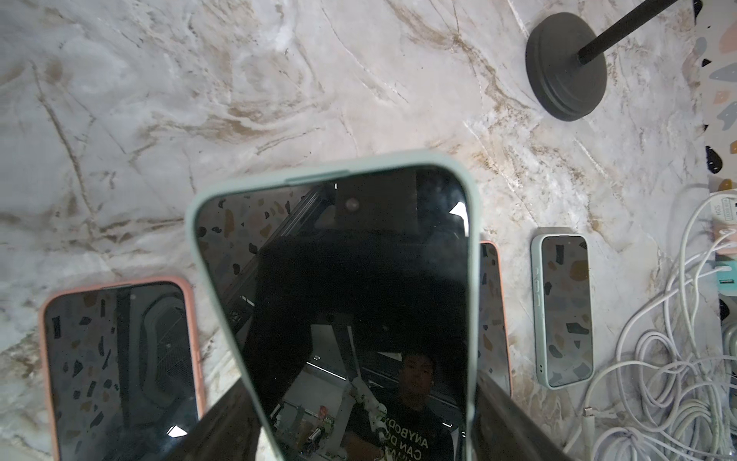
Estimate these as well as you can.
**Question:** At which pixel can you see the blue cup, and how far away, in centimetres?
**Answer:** Blue cup not visible.

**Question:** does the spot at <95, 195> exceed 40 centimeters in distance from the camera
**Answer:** No.

